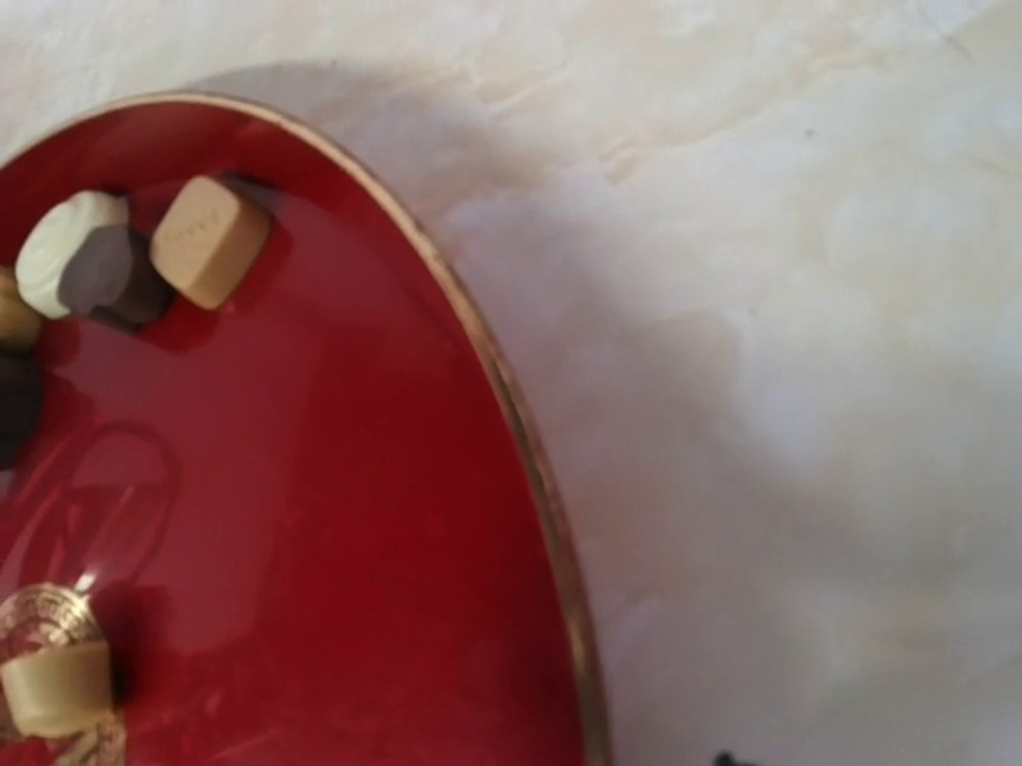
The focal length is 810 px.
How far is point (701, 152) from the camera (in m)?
0.136
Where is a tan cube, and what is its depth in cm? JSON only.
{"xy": [211, 235], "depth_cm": 17.0}
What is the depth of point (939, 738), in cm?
9.5
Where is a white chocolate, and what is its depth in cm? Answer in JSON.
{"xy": [58, 235], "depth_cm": 19.6}
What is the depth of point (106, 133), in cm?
18.7
